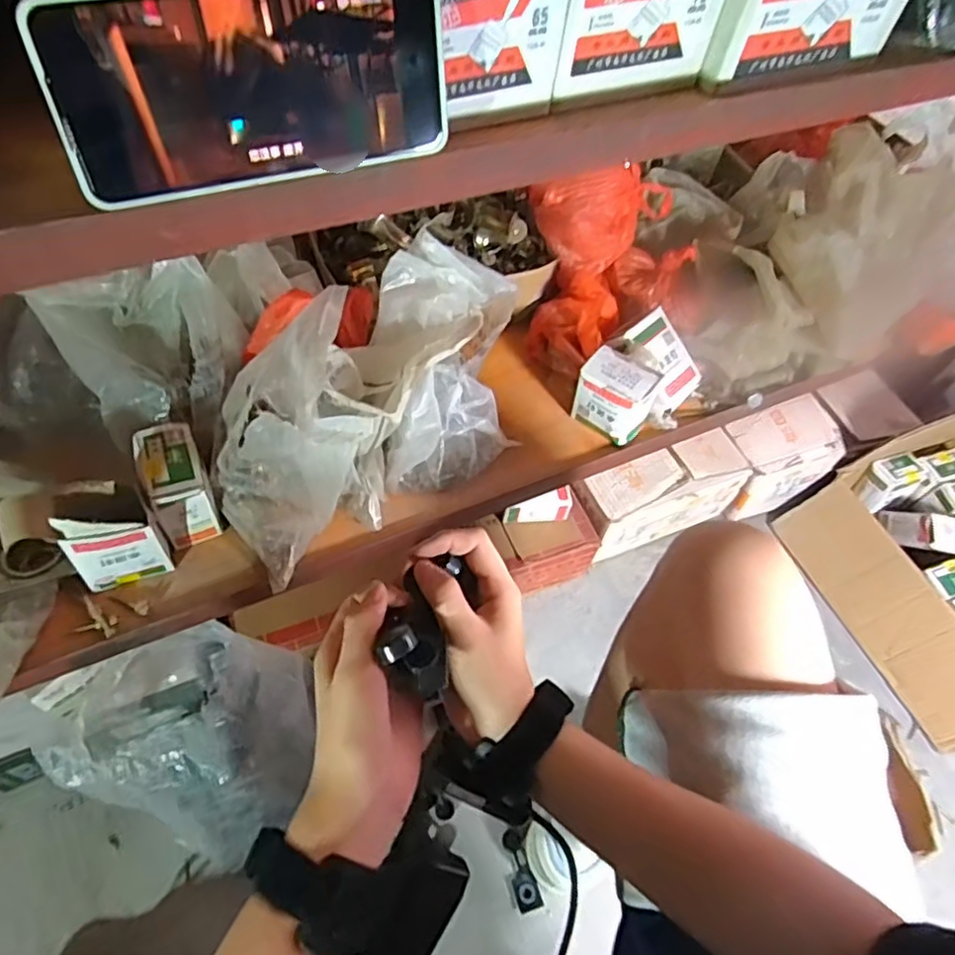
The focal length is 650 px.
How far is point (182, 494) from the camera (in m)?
0.585
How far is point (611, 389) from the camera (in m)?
0.684
